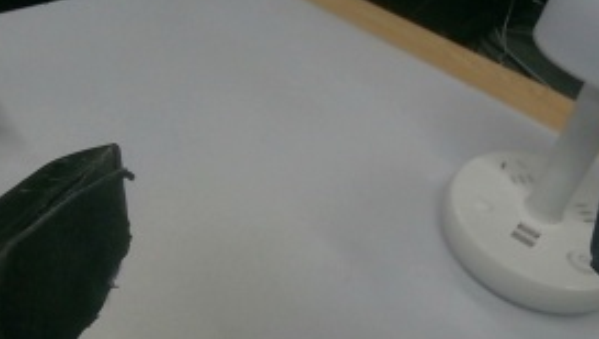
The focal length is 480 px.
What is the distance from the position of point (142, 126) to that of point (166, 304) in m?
0.16

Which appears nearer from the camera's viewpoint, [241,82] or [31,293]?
[31,293]

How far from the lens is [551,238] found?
0.28 metres

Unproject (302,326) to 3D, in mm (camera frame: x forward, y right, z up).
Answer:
(270, 2, -86)

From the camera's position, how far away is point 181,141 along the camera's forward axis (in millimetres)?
375

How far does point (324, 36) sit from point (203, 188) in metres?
0.25

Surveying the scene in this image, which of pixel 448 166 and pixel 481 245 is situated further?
pixel 448 166

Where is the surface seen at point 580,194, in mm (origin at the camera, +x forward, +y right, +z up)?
(314, 187, -17)

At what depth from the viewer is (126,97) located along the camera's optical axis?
0.41 metres

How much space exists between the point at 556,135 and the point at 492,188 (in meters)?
0.14

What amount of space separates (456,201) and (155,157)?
8.56 inches

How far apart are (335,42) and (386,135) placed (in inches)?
6.06

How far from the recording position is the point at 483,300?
0.29m

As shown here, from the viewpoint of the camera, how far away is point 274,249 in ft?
1.01

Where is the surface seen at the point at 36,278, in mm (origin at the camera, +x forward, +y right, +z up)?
(65, -35, -14)

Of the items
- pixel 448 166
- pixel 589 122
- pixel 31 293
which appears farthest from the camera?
pixel 448 166

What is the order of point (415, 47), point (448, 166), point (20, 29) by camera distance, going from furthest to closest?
point (415, 47) → point (20, 29) → point (448, 166)

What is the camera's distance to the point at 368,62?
47.6 centimetres

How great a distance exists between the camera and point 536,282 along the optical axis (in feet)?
0.87

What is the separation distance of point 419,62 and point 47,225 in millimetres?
459

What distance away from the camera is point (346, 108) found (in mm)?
418

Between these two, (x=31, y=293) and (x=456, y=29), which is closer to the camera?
(x=31, y=293)

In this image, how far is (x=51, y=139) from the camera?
36.7cm
